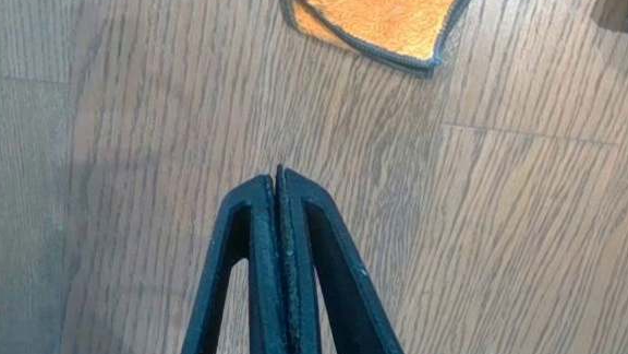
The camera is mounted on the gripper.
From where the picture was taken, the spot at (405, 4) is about 17 inches away.
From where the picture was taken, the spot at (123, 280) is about 19 inches away.
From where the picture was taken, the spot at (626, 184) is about 20 inches away.
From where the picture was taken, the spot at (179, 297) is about 20 inches away.
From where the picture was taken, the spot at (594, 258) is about 21 inches away.
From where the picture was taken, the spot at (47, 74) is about 18 inches away.
